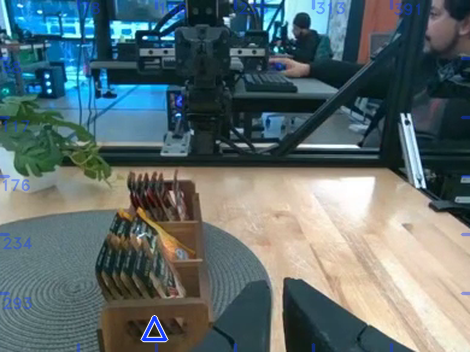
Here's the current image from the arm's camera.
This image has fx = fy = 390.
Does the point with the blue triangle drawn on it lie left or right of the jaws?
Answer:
Left
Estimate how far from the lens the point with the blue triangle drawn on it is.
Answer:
25.7cm
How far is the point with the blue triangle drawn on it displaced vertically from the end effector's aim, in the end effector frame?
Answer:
9.9cm down
